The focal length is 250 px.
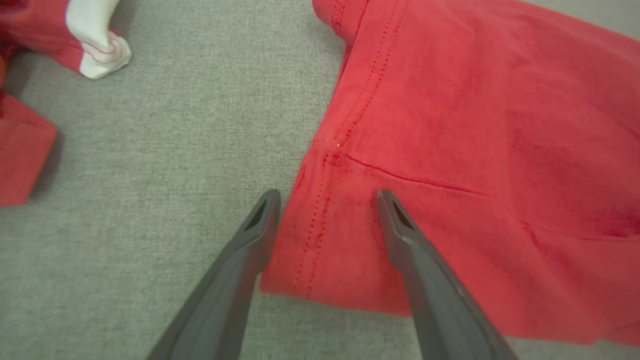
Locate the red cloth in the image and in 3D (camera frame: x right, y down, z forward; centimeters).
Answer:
(450, 125), at (6.4, -3.2, 11.8)

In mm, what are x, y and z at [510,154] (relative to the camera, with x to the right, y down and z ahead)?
(96, -18, 119)

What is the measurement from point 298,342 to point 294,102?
108 mm

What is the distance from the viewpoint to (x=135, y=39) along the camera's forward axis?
129mm

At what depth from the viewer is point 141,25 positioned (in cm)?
13.3

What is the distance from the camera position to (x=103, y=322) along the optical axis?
0.085 m

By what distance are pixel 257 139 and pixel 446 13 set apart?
12.6cm

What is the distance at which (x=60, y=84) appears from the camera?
0.373 ft

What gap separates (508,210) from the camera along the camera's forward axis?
107 mm

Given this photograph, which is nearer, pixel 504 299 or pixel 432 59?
pixel 504 299

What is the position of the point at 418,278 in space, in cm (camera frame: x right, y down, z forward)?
(2.9, 2.6, 7.0)

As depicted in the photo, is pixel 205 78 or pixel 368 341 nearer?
pixel 368 341

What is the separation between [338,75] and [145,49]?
106 millimetres

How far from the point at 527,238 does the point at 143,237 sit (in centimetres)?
16.5

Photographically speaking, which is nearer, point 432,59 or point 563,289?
point 563,289

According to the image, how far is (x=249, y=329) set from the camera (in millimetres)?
91

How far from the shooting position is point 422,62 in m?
0.122

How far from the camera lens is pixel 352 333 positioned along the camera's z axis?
0.310ft
